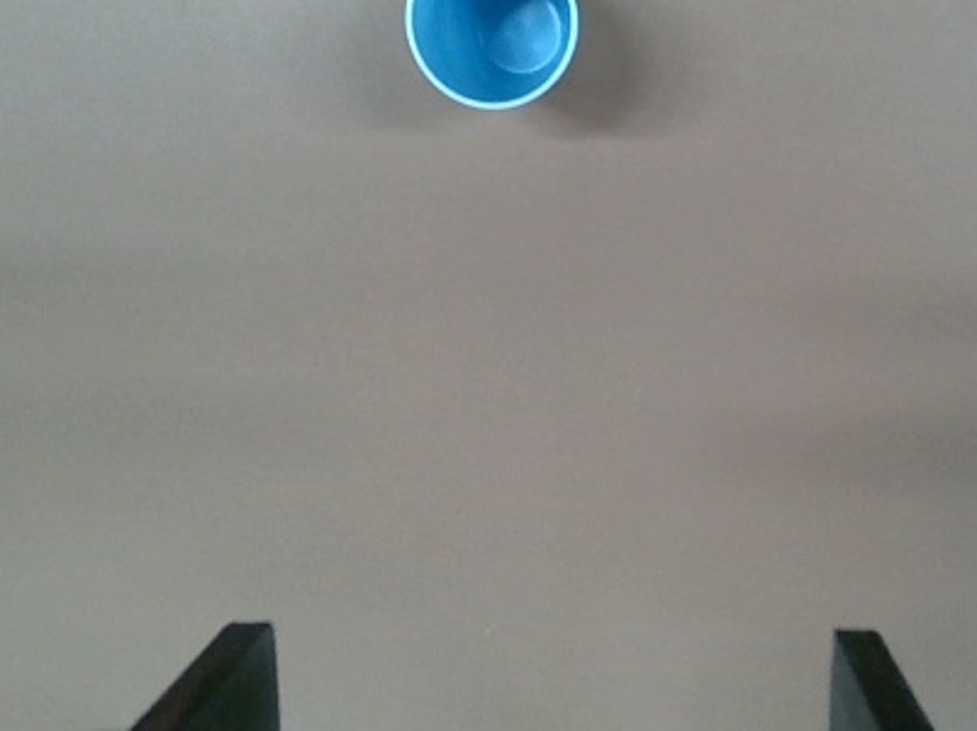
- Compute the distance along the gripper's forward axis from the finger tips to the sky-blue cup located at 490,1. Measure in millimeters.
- Around 379mm to go.
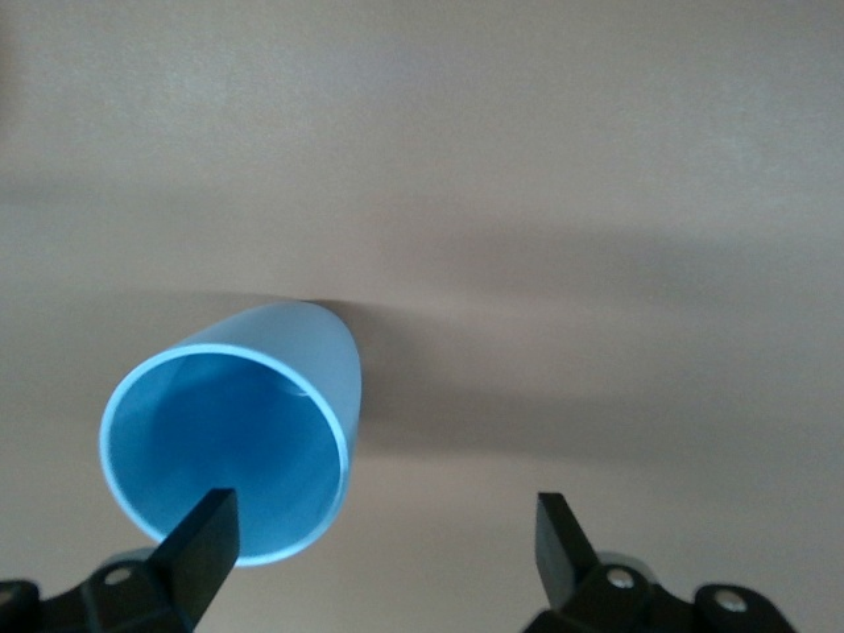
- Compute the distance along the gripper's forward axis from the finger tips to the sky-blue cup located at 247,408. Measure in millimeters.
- Around 76mm to go.
